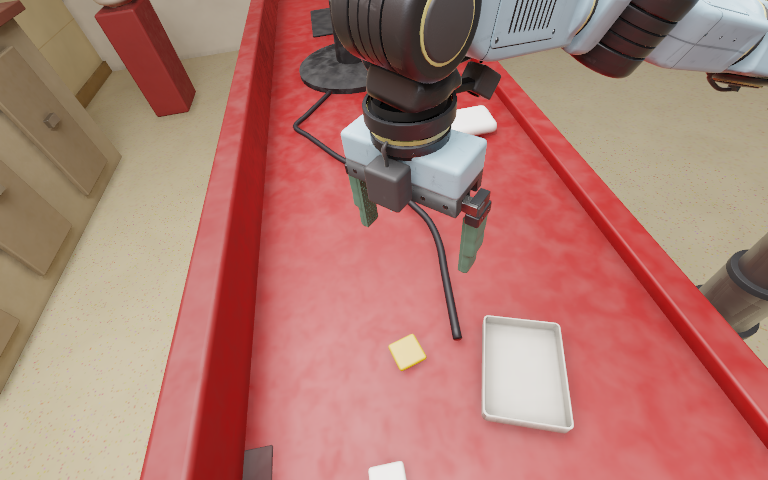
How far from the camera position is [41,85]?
225.5cm

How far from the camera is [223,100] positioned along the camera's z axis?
3444mm

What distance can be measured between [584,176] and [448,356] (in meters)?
0.51

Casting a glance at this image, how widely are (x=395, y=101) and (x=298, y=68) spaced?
1285mm

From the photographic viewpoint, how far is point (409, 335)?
61.9cm

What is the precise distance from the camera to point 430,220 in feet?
2.55

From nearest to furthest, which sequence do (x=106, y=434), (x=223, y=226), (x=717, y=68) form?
1. (x=717, y=68)
2. (x=223, y=226)
3. (x=106, y=434)

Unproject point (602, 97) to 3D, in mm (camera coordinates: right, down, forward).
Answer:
(1733, -1130, 2875)

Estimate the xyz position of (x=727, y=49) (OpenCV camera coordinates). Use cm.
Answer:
(41.8, -23.2, 44.1)

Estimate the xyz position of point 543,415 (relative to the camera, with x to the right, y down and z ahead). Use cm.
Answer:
(23.2, 25.5, 52.6)

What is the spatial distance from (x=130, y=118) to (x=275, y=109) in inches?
121.05

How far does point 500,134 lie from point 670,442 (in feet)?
2.44

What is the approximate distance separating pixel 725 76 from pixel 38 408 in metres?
2.59

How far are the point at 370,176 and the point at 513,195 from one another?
626mm

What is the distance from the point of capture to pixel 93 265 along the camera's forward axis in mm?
2219

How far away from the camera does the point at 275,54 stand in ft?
4.80

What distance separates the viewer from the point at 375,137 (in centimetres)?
27.4

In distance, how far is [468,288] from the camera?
2.225 feet

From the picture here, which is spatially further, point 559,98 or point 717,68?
point 559,98

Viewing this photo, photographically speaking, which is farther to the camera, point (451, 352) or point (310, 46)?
point (310, 46)

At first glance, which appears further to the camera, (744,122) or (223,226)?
(744,122)

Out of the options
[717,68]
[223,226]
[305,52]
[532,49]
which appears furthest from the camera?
[305,52]

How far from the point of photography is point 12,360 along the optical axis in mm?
1811
